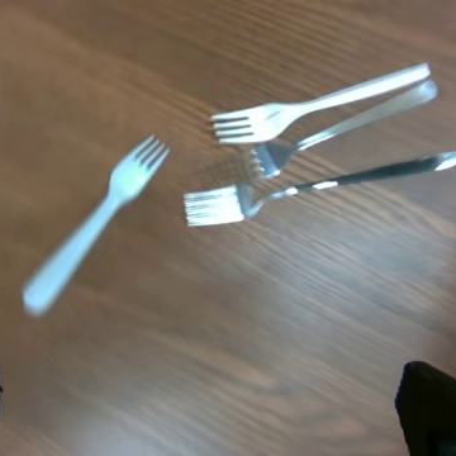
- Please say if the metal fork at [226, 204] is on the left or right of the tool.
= right
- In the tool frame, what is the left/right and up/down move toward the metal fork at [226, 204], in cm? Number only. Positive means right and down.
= [+2.0, +4.7]
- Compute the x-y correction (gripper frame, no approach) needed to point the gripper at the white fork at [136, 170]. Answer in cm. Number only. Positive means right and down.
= [-4.8, +2.6]
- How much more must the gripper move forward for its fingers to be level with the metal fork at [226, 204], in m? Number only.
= 0.215
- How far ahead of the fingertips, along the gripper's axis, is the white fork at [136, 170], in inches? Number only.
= 9.1
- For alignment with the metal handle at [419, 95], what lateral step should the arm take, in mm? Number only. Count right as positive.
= +165
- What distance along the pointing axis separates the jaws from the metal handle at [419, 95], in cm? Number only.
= 24.8
